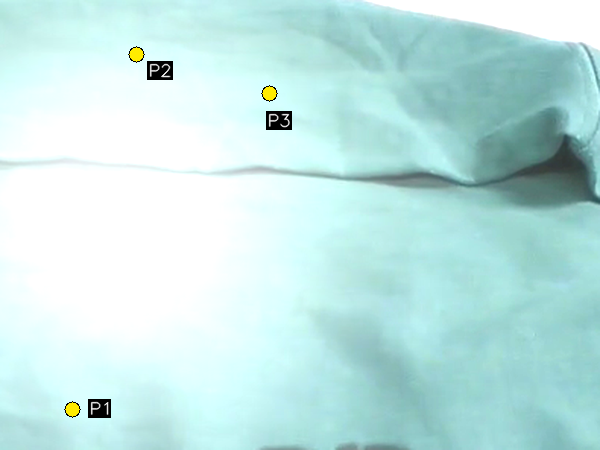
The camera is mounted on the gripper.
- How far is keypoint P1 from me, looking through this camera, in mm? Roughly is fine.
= 345
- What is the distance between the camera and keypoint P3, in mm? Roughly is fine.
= 461
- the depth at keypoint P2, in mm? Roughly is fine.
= 479
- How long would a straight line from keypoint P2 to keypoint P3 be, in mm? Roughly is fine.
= 53
